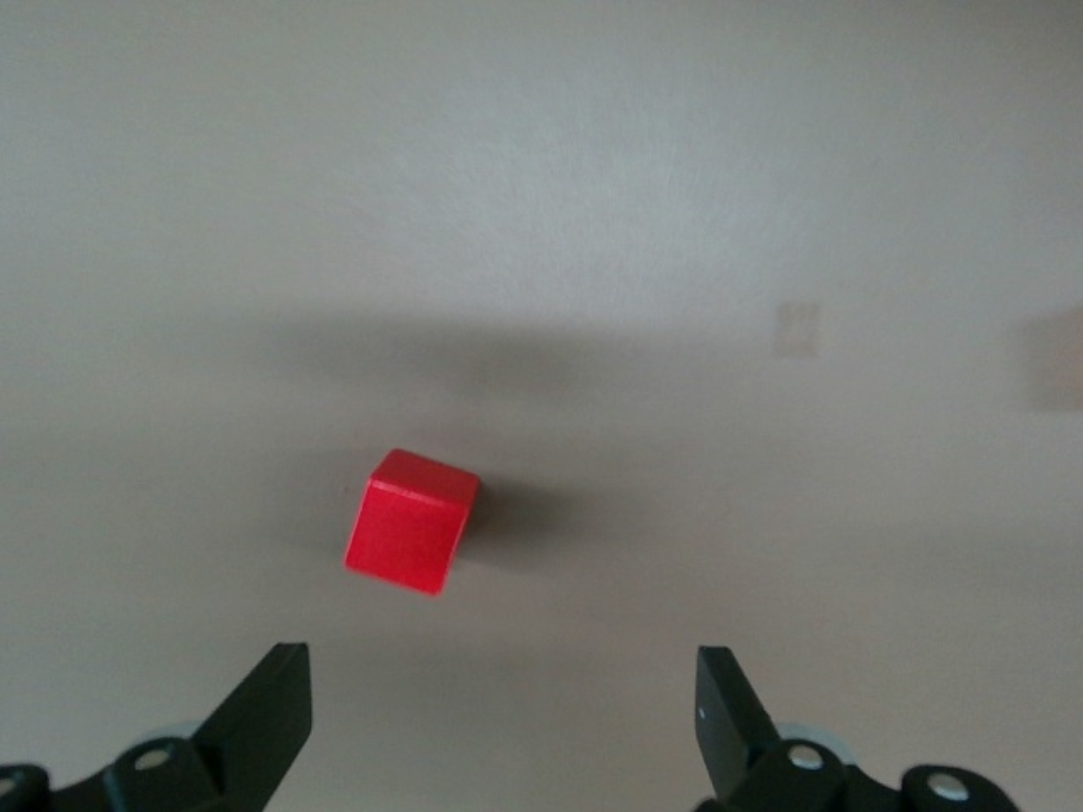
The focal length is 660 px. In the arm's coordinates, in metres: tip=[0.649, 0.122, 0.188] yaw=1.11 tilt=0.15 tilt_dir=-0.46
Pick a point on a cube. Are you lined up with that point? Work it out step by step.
Cube: pixel (412, 521)
Spot straight below the gripper: (526, 445)
Error right in the image: about -0.054 m
Error up in the image: about -0.022 m
Image right, in the arm's axes = (cos(yaw), sin(yaw)) = (cos(1.11), sin(1.11)) = (0.445, 0.896)
Image up, in the arm's axes = (-sin(yaw), cos(yaw)) = (-0.896, 0.445)
Move = error right * image right + error up * image up = -0.054 * (0.445, 0.896) + (-0.022) * (-0.896, 0.445) = (-0.004, -0.058) m
Goal = tip + move = (0.649, 0.122) + (-0.004, -0.058) = (0.645, 0.064) m
Distance to move = sqrt((-0.004)^2 + (-0.058)^2) = 0.058 m
Lined up (within 0.02 m)? 0.058 >= 0.02, so no
